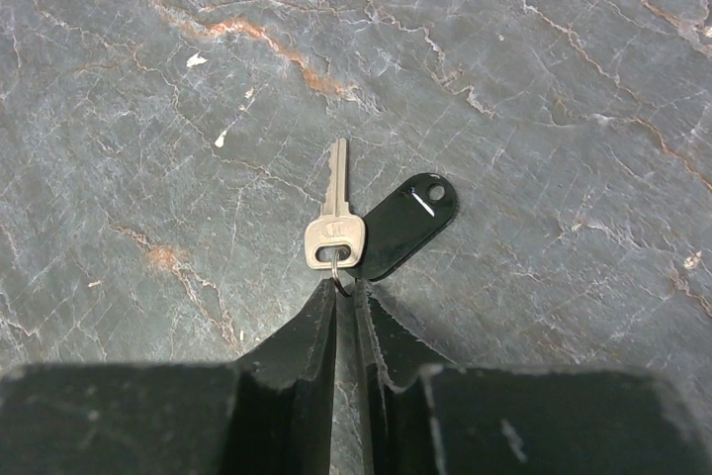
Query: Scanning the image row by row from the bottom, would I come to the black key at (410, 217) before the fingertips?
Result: No.
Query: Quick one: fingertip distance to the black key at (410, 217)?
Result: Approximately 34 mm.
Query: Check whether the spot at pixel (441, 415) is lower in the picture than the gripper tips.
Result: Yes.
